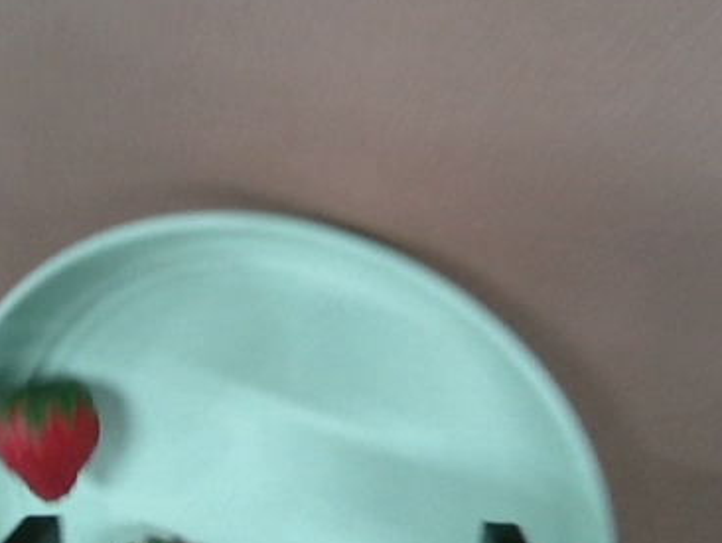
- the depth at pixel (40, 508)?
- Approximately 24.7 cm.
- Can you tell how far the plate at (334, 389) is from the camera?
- Approximately 22.2 cm.
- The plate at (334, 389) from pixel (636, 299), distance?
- Approximately 8.7 cm.
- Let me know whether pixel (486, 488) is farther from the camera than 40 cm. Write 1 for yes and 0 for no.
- 0
